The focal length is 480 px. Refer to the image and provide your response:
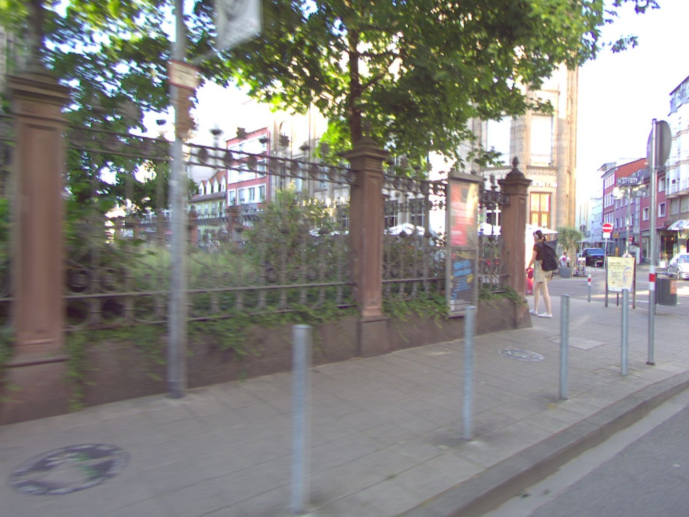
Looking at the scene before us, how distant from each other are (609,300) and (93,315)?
14222mm

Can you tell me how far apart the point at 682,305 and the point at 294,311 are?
40.4 feet

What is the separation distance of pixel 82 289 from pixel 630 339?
24.6 feet

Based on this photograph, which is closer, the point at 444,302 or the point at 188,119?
the point at 188,119

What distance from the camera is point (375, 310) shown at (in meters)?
5.83

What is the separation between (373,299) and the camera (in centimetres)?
580

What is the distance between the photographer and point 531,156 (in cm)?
3394

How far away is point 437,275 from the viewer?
8144 millimetres

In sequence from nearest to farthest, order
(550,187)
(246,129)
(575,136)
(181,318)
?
1. (181,318)
2. (246,129)
3. (550,187)
4. (575,136)

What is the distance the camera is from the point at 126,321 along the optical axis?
412 centimetres

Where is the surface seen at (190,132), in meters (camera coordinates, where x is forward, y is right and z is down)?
(4.01, -1.29, -1.02)

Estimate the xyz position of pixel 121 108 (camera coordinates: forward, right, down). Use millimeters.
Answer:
(4029, -1879, -1217)

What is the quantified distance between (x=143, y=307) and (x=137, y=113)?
5.56 ft

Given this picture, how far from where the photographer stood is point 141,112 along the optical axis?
4.15 meters

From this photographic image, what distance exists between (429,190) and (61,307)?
4.62 m

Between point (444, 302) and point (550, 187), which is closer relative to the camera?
point (444, 302)

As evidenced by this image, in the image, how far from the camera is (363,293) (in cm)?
574

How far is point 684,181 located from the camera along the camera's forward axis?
44429mm

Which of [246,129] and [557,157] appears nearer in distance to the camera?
[246,129]

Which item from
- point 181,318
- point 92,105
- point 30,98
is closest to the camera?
point 30,98

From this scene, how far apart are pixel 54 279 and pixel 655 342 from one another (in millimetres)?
8025

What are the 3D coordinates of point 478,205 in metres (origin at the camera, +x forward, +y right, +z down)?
(7.01, 1.98, -0.75)

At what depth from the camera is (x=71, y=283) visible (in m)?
4.07
